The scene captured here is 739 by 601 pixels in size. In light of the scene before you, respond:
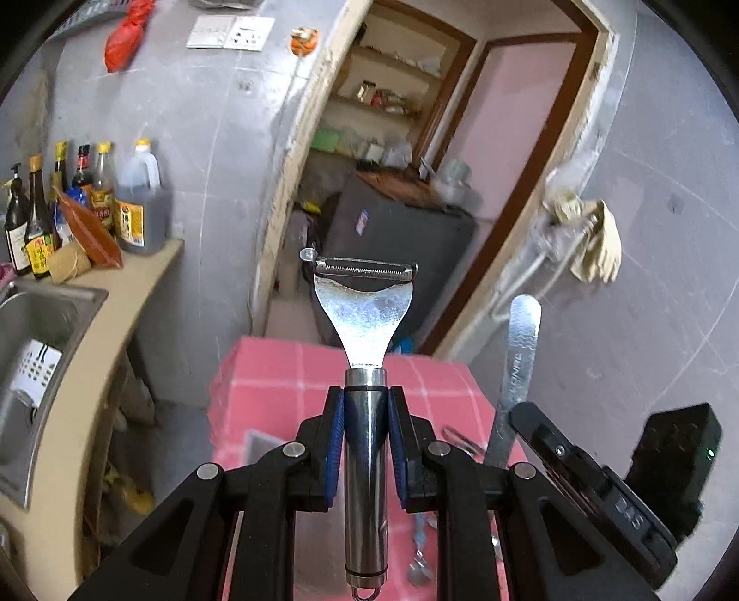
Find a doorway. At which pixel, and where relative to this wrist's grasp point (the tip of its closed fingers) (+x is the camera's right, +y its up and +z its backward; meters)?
(415, 184), offset (0.240, 0.679, -1.082)

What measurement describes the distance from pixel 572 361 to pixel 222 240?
100.4cm

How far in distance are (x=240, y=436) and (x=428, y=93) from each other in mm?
2118

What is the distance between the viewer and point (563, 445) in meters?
0.115

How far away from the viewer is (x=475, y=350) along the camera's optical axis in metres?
1.069

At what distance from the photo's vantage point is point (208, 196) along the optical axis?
515mm

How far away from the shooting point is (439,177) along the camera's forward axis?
3.792ft

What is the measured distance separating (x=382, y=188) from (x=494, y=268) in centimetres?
53.8

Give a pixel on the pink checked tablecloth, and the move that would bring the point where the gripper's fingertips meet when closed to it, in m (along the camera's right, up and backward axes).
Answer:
[276,383], offset (-0.124, -0.053, -0.254)

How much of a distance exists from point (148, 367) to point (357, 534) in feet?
3.407

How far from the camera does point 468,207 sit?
1.237m

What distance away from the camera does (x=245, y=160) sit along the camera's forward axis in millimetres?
489

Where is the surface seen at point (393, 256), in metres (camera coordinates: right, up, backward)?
(0.118, 0.271, -1.152)

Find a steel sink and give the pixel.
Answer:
(46, 315)

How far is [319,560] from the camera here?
0.225 meters

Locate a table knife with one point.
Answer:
(519, 351)

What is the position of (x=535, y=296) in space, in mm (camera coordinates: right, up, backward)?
(550, 84, -800)

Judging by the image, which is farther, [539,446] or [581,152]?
[581,152]

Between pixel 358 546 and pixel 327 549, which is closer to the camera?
pixel 358 546

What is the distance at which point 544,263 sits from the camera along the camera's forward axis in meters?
0.753

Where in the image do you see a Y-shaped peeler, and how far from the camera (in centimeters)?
[364,304], 13.3 centimeters

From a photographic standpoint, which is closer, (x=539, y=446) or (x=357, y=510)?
(x=357, y=510)
